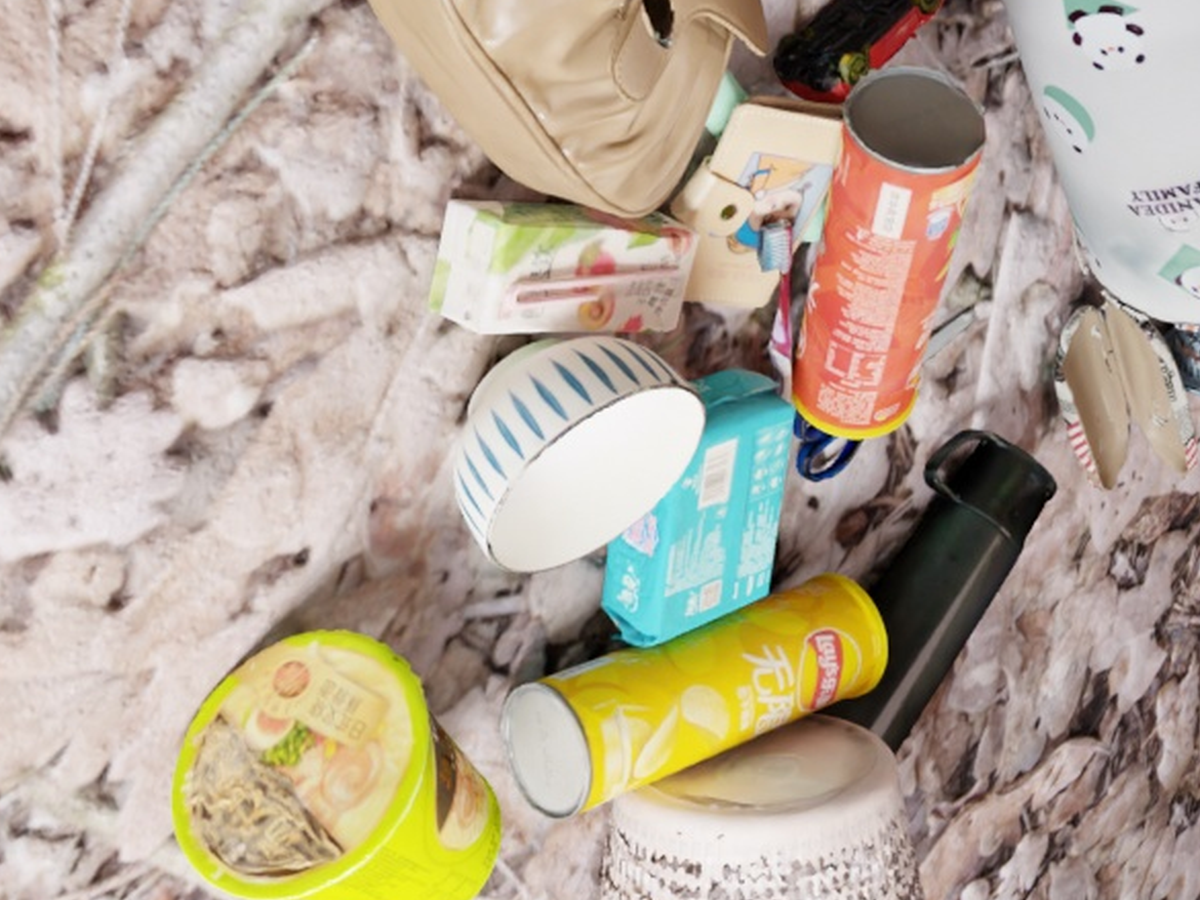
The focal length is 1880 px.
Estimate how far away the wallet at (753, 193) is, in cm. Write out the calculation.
Edge pixels: (788, 99), (704, 306)
Real size across the view ≈ 11.0 cm
Size in pixels = √((788 − 704)² + (306 − 99)²) = 223 px
Distance = focal length × real size ÷ size in pixels = 1880 × 11.0 ÷ 223 = 92.7 cm
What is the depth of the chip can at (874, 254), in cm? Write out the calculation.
Edge pixels: (926, 67), (846, 438)
Real size across the view ≈ 19.1 cm
Size in pixels = √((926 − 846)² + (438 − 67)²) = 380 px
Distance = focal length × real size ÷ size in pixels = 1880 × 19.1 ÷ 380 = 94.5 cm
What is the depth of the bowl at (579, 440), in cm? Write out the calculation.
Edge pixels: (457, 442), (700, 442)
Real size across the view ≈ 10.9 cm
Size in pixels = 700 − 457 = 243 px
Distance = focal length × real size ÷ size in pixels = 1880 × 10.9 ÷ 243 = 84.3 cm
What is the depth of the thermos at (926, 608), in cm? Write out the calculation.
Edge pixels: (1009, 440), (851, 723)
Real size across the view ≈ 19.9 cm
Size in pixels = √((1009 − 851)² + (723 − 440)²) = 324 px
Distance = focal length × real size ÷ size in pixels = 1880 × 19.9 ÷ 324 = 115.5 cm
